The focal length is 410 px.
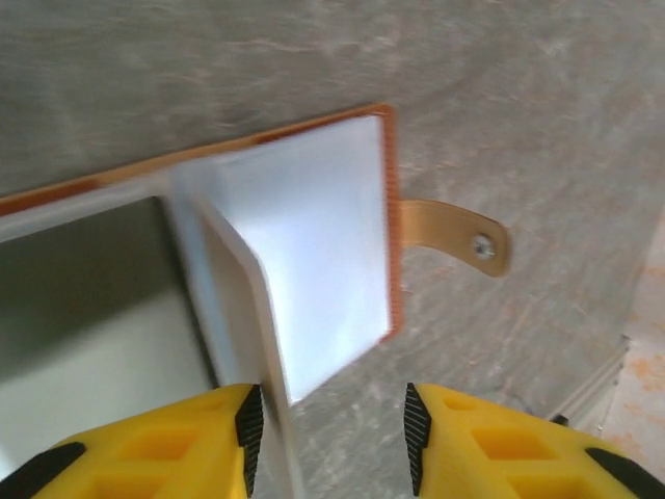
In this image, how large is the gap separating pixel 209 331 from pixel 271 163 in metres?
0.054

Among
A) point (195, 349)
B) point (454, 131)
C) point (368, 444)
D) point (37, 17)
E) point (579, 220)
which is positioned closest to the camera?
point (37, 17)

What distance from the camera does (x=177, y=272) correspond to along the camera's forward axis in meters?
0.120

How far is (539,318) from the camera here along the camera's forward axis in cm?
32.3

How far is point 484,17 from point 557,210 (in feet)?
0.524

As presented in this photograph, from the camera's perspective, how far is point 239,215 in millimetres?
117

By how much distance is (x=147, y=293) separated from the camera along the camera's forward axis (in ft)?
0.380

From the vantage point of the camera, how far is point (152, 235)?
0.112 metres

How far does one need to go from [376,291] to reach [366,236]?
0.026 meters

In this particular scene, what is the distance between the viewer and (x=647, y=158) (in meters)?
0.377

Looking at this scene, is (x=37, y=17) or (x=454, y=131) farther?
(x=454, y=131)

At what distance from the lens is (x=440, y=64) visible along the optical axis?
165mm

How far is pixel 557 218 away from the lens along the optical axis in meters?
0.286

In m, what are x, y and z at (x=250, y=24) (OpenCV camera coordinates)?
(-0.021, -0.063, 0.112)

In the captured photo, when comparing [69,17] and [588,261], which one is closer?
[69,17]

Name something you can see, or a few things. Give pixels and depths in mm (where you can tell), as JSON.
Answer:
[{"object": "sleeve page", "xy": [244, 312]}, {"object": "snap", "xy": [484, 247], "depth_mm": 149}]

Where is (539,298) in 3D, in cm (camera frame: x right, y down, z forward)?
(16.2, 3.7, 31.0)

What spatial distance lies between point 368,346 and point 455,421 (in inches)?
4.19
